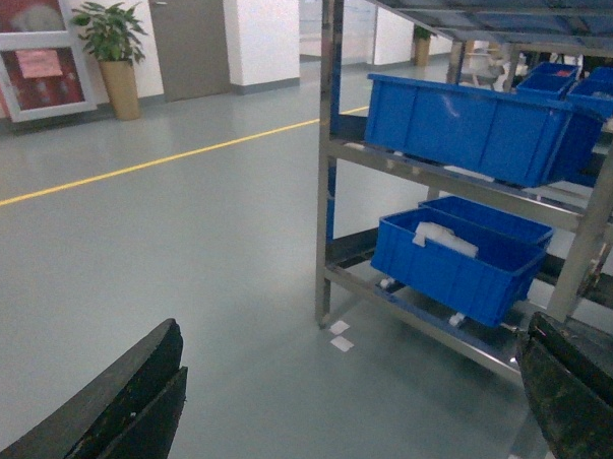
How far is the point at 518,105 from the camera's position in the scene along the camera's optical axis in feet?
2.703

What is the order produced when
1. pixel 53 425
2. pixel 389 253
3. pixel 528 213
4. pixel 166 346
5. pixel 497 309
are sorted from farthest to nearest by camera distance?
pixel 389 253 > pixel 497 309 > pixel 528 213 > pixel 166 346 > pixel 53 425

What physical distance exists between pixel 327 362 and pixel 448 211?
28.06 inches

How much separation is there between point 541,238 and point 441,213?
12.52 inches

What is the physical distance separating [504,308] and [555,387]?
1109 millimetres

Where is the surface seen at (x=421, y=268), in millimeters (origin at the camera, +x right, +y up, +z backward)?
(335, -115, -1190)

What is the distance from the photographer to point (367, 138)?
109.9cm

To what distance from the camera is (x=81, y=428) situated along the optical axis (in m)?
0.067

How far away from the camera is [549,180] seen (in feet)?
2.930

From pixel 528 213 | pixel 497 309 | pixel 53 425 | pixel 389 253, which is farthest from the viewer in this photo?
pixel 389 253

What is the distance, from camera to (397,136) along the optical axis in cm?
103.5

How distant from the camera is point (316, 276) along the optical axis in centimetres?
136.1

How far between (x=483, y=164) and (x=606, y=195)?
0.819ft

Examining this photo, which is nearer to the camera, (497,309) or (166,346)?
(166,346)

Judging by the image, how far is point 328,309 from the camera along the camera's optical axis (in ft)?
4.774

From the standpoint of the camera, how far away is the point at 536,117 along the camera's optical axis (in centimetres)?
80.8

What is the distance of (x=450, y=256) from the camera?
1119 mm

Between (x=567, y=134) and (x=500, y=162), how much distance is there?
138 mm

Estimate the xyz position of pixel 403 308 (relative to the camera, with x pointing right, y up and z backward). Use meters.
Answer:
(0.273, -0.224, -1.152)

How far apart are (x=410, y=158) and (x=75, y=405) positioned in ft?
3.272

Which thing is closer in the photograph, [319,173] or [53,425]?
[53,425]

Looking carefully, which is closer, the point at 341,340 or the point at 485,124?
the point at 485,124

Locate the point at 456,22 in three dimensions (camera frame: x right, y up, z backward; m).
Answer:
(0.449, 0.619, -1.232)
